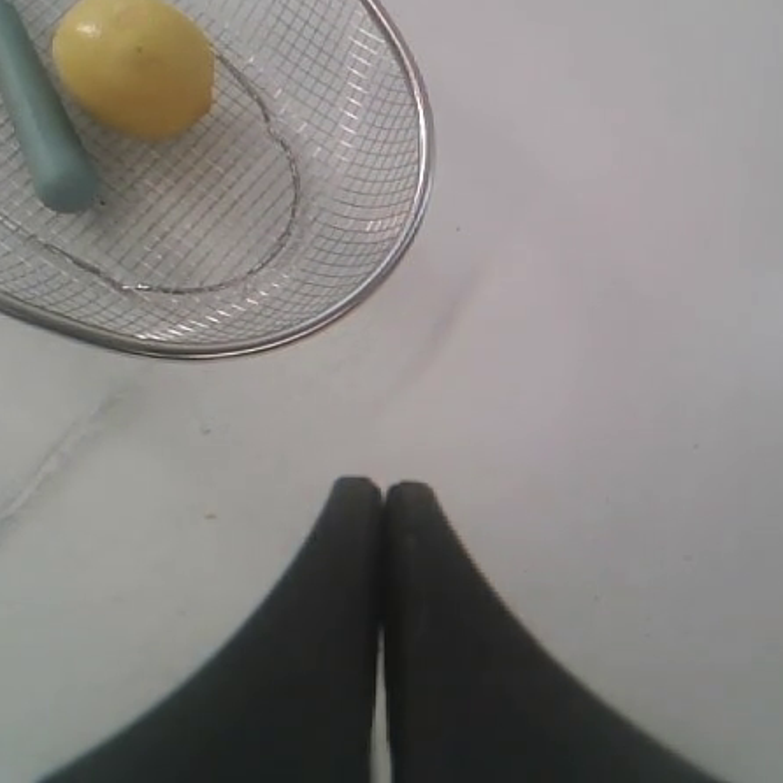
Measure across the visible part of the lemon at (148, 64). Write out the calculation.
Physical size ≈ 6.3 cm
Opposite edges: (55, 64), (213, 64)
Size in pixels = 213 - 55 = 158 px
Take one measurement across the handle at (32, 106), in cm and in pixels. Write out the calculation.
Physical size ≈ 2.1 cm
Opposite edges: (11, 117), (57, 94)
Size in pixels = √((57 - 11)² + (117 - 94)²) = 51 px
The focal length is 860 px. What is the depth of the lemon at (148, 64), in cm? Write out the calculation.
Depth = focal length · physical size / size in pixels = 860 · 6.3 / 158 = 34.3 cm
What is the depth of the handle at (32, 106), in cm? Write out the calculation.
Depth = focal length · physical size / size in pixels = 860 · 2.1 / 51 = 35.4 cm
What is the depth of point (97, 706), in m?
0.316
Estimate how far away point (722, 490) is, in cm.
40.4
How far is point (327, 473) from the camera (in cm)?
36.4
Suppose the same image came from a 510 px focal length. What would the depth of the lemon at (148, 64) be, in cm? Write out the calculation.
Depth = focal length · physical size / size in pixels = 510 · 6.3 / 158 = 20.3 cm
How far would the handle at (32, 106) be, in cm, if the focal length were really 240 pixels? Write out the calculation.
Depth = focal length · physical size / size in pixels = 240 · 2.1 / 51 = 9.9 cm
